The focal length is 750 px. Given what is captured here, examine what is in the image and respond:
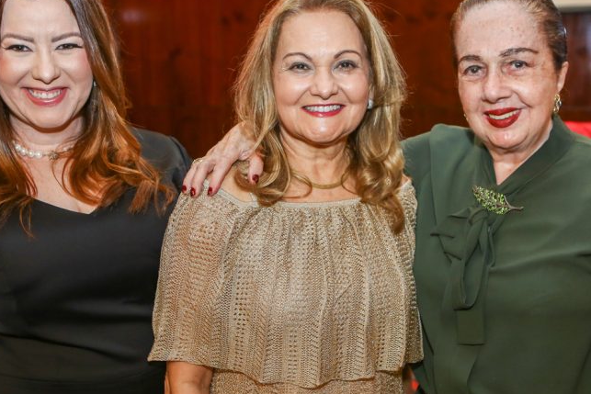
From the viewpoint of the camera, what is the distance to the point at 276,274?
1.40 m

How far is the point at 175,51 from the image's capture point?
7039 millimetres

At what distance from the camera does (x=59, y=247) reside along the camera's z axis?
4.89 ft

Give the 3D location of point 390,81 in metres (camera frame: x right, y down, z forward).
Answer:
(0.19, -0.24, 1.55)

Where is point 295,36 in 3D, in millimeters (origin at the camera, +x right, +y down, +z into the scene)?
(0, -310, 1467)

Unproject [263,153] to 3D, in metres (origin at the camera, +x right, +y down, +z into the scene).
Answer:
(-0.07, -0.09, 1.54)

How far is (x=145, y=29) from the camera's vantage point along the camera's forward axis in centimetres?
712

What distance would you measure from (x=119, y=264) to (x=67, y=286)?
0.36 ft

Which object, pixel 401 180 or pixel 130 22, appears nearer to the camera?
pixel 401 180

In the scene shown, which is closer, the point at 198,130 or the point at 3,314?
the point at 3,314

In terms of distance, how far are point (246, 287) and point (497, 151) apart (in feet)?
1.90

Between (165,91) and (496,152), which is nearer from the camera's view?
(496,152)

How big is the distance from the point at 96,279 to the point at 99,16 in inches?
21.6

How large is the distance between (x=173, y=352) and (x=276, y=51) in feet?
2.04

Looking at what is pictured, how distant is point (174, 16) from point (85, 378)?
586 cm

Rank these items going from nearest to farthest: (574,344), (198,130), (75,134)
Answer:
(574,344), (75,134), (198,130)

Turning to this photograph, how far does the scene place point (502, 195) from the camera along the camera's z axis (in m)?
1.48

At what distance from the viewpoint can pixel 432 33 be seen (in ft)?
19.6

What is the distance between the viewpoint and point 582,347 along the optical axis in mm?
1378

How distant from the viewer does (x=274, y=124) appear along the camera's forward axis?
61.4 inches

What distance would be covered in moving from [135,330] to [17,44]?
623 millimetres

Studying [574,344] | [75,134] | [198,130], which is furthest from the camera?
[198,130]

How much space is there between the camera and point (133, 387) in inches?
61.0
